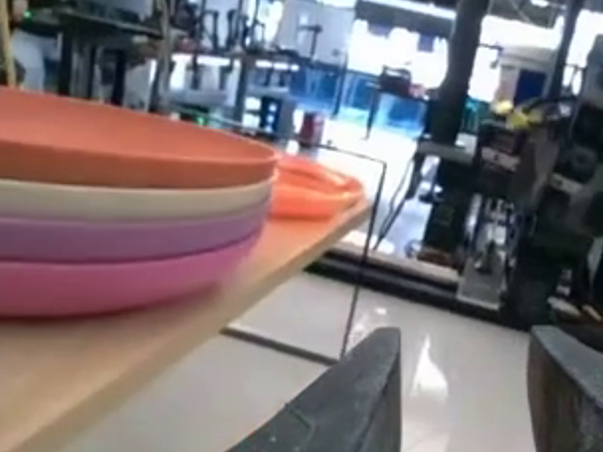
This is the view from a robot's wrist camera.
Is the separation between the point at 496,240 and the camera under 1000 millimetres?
yes
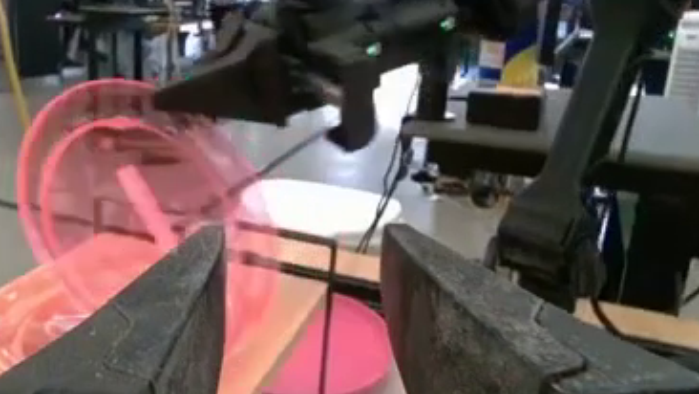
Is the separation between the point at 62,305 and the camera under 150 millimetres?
no
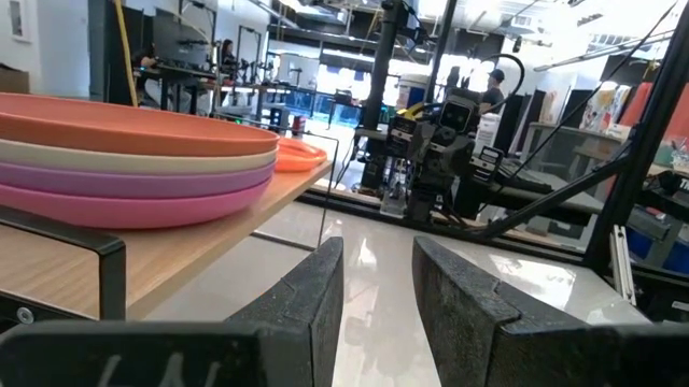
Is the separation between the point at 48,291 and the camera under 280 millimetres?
yes
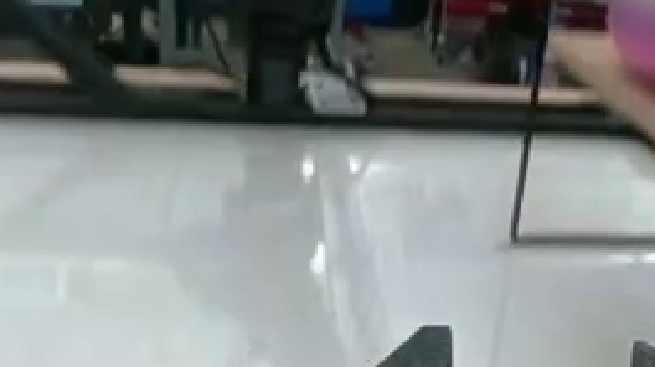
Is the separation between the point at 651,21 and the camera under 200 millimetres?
no
